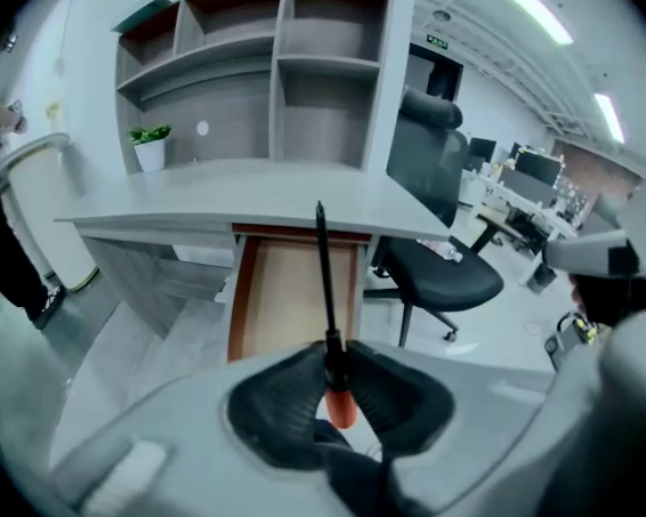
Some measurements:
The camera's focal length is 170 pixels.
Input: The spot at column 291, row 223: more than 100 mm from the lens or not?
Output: yep
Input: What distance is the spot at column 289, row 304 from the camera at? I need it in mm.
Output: 293
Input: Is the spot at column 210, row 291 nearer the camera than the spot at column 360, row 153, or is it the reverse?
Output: spot at column 360, row 153
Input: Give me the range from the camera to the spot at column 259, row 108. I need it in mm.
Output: 420
